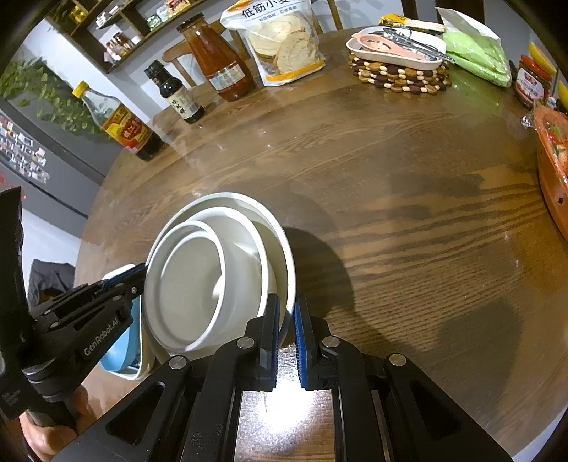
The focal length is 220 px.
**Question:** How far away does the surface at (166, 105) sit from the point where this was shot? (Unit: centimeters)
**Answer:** Approximately 114.8 centimeters.

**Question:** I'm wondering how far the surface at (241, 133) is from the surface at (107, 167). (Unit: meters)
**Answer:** Approximately 1.280 meters.

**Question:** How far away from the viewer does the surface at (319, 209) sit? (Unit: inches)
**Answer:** Approximately 7.6 inches.

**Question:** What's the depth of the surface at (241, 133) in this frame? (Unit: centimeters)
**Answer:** Approximately 28.2 centimeters.

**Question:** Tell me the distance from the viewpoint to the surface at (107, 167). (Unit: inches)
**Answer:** Approximately 38.4 inches.

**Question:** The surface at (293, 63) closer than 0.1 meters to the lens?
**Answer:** No.

